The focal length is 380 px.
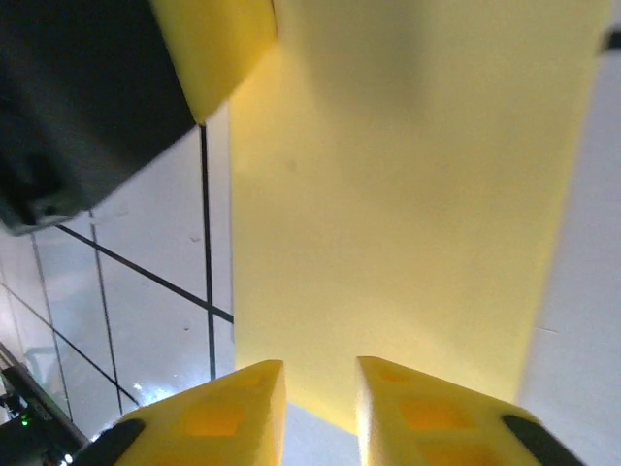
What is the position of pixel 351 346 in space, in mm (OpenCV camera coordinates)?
(13, 35, 122)

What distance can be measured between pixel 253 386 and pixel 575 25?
91 millimetres

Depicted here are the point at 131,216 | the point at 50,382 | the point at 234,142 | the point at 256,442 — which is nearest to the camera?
the point at 256,442

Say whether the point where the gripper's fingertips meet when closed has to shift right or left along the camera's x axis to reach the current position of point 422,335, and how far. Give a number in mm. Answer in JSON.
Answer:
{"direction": "right", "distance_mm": 29}

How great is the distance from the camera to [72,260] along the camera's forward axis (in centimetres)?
24.6

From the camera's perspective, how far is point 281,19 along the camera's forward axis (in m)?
0.107

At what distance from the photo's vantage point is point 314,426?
14.3cm

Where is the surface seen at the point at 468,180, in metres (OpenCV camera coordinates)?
(0.036, -0.013, 0.088)

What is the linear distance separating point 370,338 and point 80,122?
94 mm

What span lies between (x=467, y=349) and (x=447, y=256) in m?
0.025

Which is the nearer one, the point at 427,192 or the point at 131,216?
the point at 427,192

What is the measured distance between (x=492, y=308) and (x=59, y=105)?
4.17 inches

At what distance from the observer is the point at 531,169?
0.263 feet

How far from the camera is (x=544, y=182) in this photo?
7.9 cm

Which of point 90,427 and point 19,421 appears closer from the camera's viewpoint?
point 90,427

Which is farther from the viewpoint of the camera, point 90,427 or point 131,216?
point 90,427

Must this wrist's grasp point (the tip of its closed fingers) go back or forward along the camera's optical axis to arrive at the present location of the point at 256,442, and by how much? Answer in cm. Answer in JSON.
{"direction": "back", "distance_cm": 3.1}

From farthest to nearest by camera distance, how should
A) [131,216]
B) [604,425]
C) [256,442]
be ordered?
[131,216] → [604,425] → [256,442]

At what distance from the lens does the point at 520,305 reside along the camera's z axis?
0.088 m

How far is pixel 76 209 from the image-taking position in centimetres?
9.7

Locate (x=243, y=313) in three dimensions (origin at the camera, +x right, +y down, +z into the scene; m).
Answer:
(-0.026, 0.030, 0.151)

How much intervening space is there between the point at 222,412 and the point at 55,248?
0.246 m

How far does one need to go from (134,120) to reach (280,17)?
0.052 m

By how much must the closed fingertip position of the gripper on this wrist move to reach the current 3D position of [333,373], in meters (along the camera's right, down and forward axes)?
(0.006, 0.012, 0.037)

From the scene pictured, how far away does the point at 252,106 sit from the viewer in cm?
12.1

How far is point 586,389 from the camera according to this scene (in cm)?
8.4

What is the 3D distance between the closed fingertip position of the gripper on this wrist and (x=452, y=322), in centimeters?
3.8
